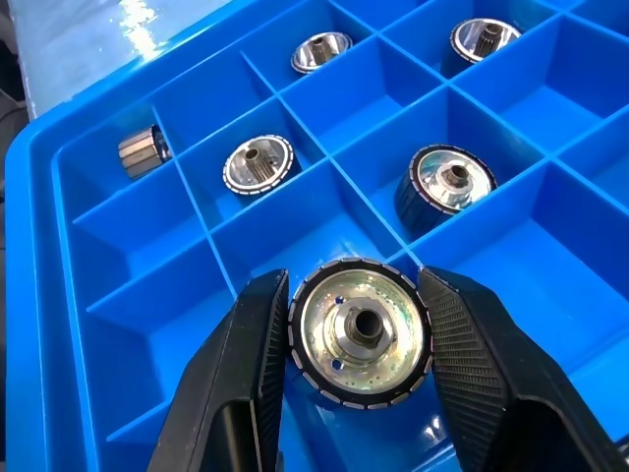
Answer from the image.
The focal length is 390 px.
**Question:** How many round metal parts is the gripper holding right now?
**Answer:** Just one.

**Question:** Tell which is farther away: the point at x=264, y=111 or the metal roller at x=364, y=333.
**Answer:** point at x=264, y=111

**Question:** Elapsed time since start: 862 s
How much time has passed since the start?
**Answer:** 862 seconds have passed since the start.

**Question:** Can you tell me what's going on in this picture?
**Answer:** A black two-fingered gripper holds a cylindrical metal part with a dark rim above a blue compartmented tray, where similar parts sit in separate compartments.

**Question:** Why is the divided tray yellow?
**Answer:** The divided tray isn't yellow; it's blue.

